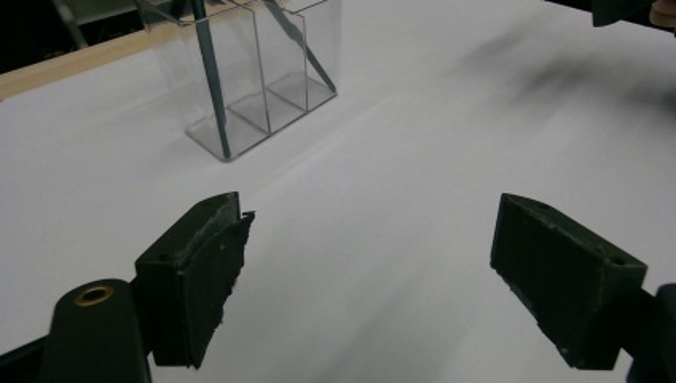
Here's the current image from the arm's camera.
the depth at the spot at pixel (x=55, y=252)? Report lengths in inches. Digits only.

8.0

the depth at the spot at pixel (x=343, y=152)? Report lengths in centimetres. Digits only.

26.9

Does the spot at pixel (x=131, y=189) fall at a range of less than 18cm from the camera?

nope

